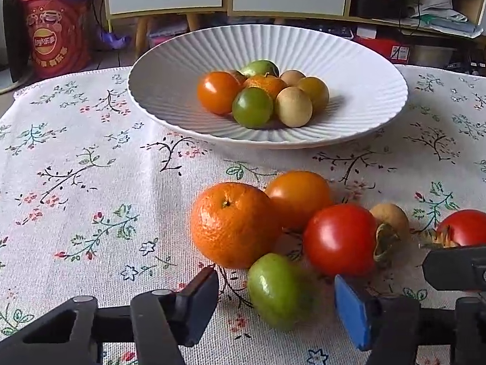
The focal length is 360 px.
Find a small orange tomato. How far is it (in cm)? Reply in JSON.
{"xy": [217, 88], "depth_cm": 23.9}
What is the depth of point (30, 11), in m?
0.884
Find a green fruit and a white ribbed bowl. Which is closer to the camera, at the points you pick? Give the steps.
Green fruit: pixel (280, 287), depth ≈ 14.3 cm
White ribbed bowl: pixel (369, 92), depth ≈ 26.2 cm
Comparison: 14.3 < 26.2
Answer: green fruit
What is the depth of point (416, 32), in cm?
111.8
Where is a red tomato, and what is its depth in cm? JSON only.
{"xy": [463, 226], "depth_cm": 14.5}
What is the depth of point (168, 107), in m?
0.228
